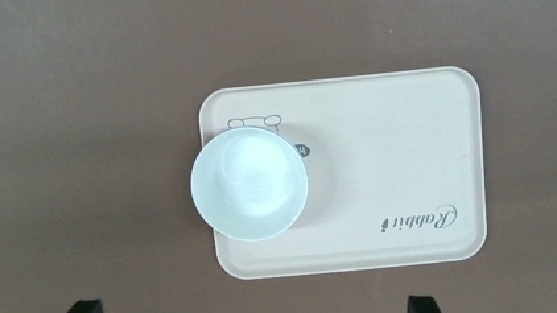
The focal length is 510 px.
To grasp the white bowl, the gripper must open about 11.8cm.
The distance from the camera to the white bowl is 56.0cm.
